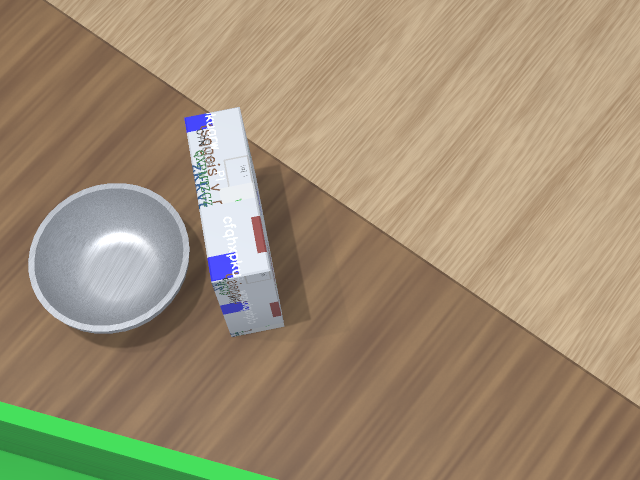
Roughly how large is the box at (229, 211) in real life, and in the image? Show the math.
Real span ≈ 11.1 cm
Opposite edges: (211, 112), (253, 332)
Apparent span = √((253 - 211)² + (332 - 112)²) = 224 px
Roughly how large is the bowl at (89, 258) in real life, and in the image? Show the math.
Real span ≈ 8.0 cm
Opposite edges: (29, 258), (188, 258)
Apparent span = 188 - 29 = 159 px
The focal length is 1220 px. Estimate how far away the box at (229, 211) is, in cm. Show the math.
Distance = focal length · real span / apparent span = 1220 · 11.1 / 224 = 60.5 cm
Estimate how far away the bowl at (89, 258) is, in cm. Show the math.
Distance = focal length · real span / apparent span = 1220 · 8.0 / 159 = 61.4 cm
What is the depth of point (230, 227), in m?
0.555
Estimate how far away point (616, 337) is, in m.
1.260
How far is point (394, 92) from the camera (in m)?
1.401
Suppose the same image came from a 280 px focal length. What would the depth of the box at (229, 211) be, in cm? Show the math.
Distance = focal length · real span / apparent span = 280 · 11.1 / 224 = 13.9 cm
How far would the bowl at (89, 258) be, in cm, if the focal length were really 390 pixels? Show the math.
Distance = focal length · real span / apparent span = 390 · 8.0 / 159 = 19.6 cm
